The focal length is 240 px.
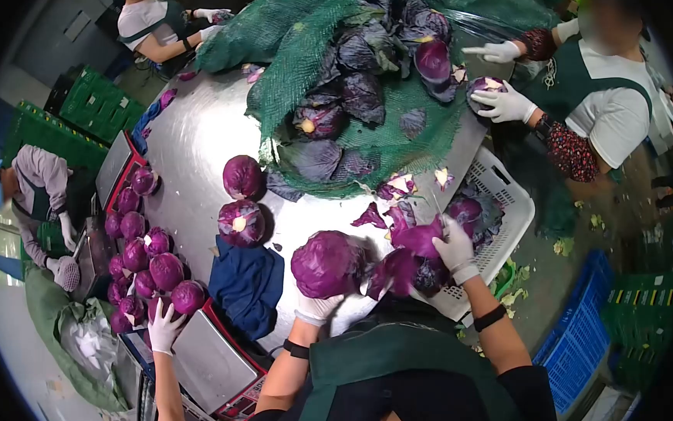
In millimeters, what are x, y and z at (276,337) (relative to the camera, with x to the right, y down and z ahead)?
(-152, 326, 531)

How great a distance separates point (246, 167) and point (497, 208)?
2.890 feet

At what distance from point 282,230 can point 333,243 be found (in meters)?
0.235

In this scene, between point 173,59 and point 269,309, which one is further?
point 173,59

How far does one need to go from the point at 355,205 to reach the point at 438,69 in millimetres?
467

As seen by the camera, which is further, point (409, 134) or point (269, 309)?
point (409, 134)

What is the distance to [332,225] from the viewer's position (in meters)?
0.571

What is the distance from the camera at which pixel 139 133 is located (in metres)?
0.761

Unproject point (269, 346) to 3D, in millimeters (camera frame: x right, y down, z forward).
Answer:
(-175, 357, 533)

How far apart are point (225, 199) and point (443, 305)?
0.853m

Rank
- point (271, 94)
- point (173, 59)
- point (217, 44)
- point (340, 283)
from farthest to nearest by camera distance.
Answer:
point (173, 59) → point (217, 44) → point (271, 94) → point (340, 283)

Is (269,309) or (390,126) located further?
(390,126)

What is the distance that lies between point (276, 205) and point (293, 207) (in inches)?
1.88

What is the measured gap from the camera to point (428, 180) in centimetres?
56.5

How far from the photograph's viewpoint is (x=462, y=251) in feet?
1.374

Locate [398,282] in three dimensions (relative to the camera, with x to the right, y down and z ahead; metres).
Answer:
(0.143, 0.166, 0.520)

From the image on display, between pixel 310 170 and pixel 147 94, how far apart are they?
8.161ft

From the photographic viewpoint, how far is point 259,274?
0.559m

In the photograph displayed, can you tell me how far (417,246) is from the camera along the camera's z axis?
20.91 inches

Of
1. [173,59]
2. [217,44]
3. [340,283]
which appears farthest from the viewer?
[173,59]

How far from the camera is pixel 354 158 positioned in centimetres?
56.9

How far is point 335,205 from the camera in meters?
0.584

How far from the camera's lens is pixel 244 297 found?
54.1 cm
